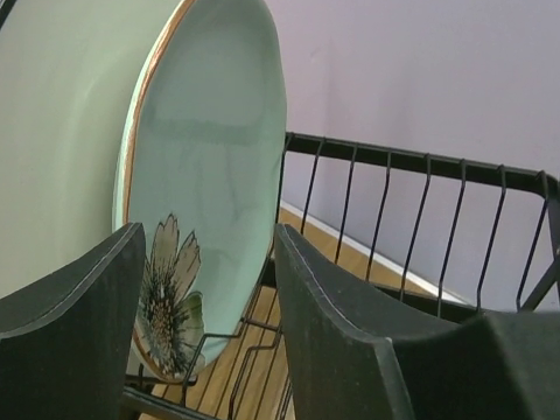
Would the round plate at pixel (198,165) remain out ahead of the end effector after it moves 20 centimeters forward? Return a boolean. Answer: False
